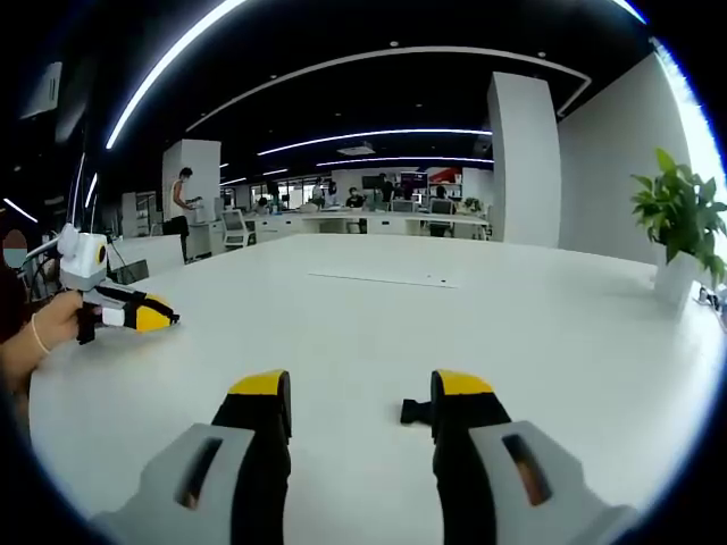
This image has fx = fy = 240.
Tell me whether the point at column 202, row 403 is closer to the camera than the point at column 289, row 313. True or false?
true
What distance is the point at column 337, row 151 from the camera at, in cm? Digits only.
461.7
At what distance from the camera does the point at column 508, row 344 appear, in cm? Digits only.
22.7
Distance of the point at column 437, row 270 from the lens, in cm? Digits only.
51.8
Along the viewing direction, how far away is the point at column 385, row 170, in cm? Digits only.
478.0
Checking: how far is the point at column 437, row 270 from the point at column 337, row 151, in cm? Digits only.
485.9
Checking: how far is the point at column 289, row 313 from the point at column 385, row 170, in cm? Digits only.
500.3
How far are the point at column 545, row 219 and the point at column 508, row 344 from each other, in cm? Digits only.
278.7
